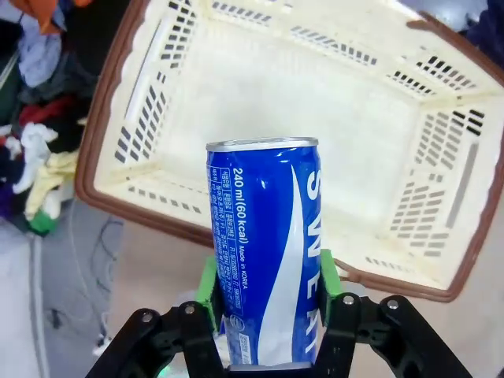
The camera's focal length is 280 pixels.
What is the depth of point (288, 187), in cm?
10.7
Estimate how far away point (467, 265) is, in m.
0.234
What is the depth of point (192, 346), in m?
0.085
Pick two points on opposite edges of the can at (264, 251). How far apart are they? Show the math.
Physical span: about 4.6 cm
Edges: (215, 255), (320, 248)
Span in pixels = sqrt((320 - 215)^2 + (255 - 248)^2) = 105 px
